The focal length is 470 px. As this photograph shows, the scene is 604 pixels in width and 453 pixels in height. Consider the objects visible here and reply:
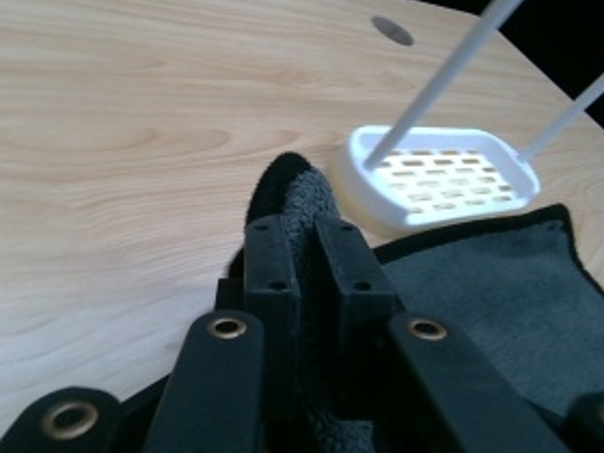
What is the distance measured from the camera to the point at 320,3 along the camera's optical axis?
44.9 centimetres

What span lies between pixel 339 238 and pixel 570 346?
0.750ft

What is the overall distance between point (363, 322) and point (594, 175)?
479mm

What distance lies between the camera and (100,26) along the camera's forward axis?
27.1cm

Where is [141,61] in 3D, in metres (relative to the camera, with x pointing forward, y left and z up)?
(0.269, 0.095, 0.098)

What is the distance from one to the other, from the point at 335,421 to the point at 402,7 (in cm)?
55.1

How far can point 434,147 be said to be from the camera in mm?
332

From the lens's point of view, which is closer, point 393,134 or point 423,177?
point 393,134

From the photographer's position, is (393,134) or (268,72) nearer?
(393,134)

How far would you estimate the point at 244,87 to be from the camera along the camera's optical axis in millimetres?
301

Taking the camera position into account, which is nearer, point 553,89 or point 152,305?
point 152,305

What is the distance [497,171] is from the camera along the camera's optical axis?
0.36 metres

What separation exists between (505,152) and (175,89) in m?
0.24

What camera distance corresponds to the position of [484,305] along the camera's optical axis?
25.7 centimetres

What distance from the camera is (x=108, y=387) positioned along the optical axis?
0.500 feet

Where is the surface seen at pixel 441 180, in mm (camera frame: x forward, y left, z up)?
(313, -89, 30)

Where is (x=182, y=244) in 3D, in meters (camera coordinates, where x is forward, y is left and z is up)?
(0.202, 0.053, -0.008)

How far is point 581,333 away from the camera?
0.915 feet

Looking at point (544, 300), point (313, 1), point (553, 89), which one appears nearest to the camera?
point (544, 300)

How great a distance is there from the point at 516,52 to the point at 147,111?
1.797 feet

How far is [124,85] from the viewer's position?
0.25 metres

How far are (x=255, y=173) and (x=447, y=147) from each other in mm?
156

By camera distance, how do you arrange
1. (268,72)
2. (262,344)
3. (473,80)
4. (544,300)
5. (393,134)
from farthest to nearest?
1. (473,80)
2. (268,72)
3. (544,300)
4. (393,134)
5. (262,344)
